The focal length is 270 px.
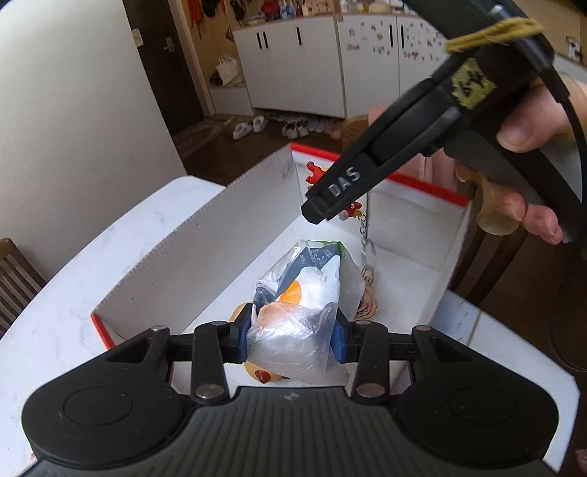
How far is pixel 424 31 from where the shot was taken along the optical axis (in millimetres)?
1045

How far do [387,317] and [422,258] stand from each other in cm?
8.0

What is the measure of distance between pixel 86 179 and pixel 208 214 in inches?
39.65

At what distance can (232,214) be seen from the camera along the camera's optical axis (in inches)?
11.22

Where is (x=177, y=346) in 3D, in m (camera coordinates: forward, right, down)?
(0.086, -0.040, 0.036)

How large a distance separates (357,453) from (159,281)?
0.24 metres

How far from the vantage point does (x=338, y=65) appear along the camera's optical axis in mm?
1552

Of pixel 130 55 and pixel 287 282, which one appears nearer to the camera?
pixel 287 282

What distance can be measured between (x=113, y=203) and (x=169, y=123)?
189.7cm

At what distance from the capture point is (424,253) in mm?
272

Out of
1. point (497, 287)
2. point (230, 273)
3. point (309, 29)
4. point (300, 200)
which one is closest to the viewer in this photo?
point (230, 273)

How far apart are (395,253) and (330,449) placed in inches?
11.23

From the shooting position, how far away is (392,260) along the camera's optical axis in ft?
0.98

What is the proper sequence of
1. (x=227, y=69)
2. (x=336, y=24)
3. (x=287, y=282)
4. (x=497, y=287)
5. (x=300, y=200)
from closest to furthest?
(x=287, y=282) < (x=300, y=200) < (x=497, y=287) < (x=336, y=24) < (x=227, y=69)

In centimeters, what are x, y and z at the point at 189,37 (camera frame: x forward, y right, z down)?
(204.5, -102.5, -208.6)

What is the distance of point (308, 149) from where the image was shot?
11.31 inches

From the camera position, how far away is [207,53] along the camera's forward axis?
7.379 feet

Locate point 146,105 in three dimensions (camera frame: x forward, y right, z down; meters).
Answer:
(0.965, -0.630, -0.605)

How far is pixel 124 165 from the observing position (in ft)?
3.30

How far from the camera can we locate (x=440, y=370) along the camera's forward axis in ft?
0.20

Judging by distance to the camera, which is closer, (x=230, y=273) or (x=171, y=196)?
(x=230, y=273)

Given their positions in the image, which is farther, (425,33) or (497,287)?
(425,33)

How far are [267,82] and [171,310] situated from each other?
226.8 centimetres
